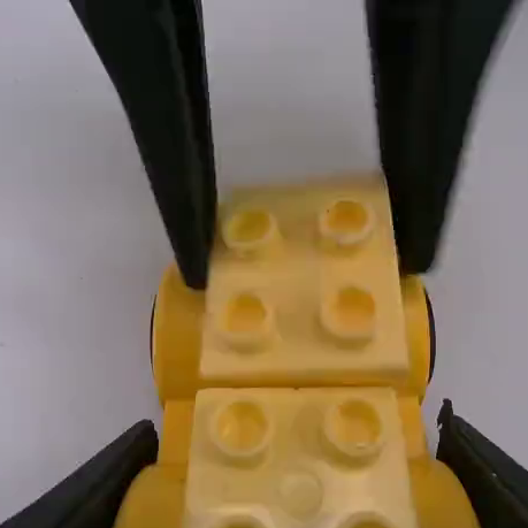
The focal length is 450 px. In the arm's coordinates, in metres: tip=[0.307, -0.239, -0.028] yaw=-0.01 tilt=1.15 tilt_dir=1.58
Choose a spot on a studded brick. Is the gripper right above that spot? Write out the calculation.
Studded brick: at (305, 277)
Spot straight below the gripper: (299, 443)
Offset right in the picture ≈ 0.002 m
Offset up in the picture ≈ 0.015 m
Picture right, in the arm's axes = (cos(yaw), sin(yaw)) = (cos(-0.01), sin(-0.01)) = (1.000, -0.010)
Picture up, in the arm's axes = (-sin(yaw), cos(yaw)) = (0.010, 1.000)
Move = offset right × picture right + offset up × picture up = 0.002 × (1.000, -0.010) + 0.015 × (0.010, 1.000) = (0.002, 0.015) m
Target = tip + move = (0.307, -0.239) + (0.002, 0.015) = (0.309, -0.224) m
Distance to move = √(0.002² + 0.015²) = 0.015 m
Lined up (within 0.02 m)? 0.015 < 0.02, so yes
